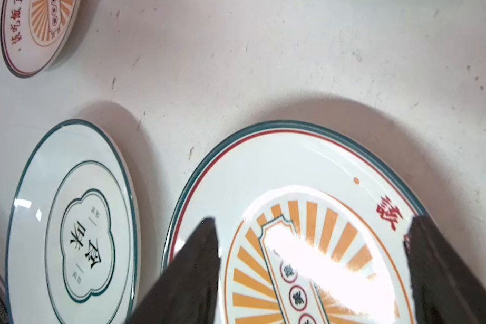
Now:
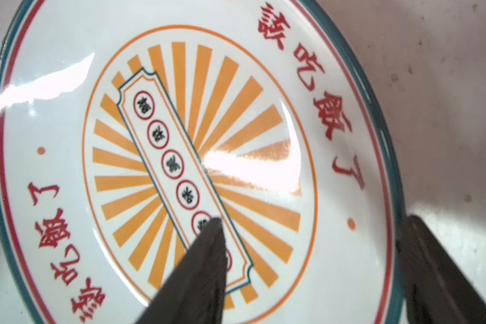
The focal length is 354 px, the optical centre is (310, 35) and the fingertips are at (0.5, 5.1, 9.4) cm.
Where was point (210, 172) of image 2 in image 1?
[327, 310]
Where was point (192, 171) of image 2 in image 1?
[313, 307]
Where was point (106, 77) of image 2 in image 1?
[252, 215]
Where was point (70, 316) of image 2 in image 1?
out of view
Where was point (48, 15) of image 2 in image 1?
[225, 163]
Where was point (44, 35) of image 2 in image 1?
[218, 176]
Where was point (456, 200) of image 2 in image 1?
out of view
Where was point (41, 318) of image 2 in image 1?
out of view
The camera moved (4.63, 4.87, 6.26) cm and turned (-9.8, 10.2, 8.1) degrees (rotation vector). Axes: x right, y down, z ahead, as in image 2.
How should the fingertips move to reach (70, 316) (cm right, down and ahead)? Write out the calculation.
Same point in image 1: out of view, so can't triangulate
Depth by eye ≈ 17.4 cm
Right of the camera ≈ -11.8 cm
Down from the camera ≈ 12.9 cm
From the fingertips = (right, down, depth) - fingertips = (-11.8, 12.9, 17.4) - (0.5, 5.1, 9.4) = (-12.3, 7.8, 8.0) cm
Between the fingers? no
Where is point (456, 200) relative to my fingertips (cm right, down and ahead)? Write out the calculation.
Same point in image 1: out of view, so can't triangulate
Depth by eye ≈ 12.5 cm
Right of the camera ≈ 5.2 cm
Down from the camera ≈ 5.5 cm
From the fingertips = (right, down, depth) - fingertips = (5.2, 5.5, 12.5) - (0.5, 5.1, 9.4) = (4.7, 0.4, 3.1) cm
Between the fingers? no
